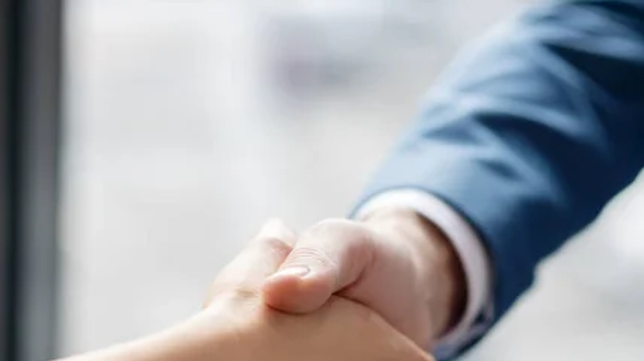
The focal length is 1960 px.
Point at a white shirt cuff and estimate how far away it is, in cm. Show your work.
Position in the image: (466, 259)
Edges: (416, 189), (483, 330)
Size in pixels = sqrt((483 - 416)**2 + (330 - 189)**2) = 156 px
Physical size ~ 7.8 cm
Distance from the camera = focal length * physical size / size in pixels = 1960 * 7.8 / 156 = 98.0 cm
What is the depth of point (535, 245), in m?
1.000
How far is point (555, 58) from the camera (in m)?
1.043
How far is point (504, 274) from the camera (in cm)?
98.9
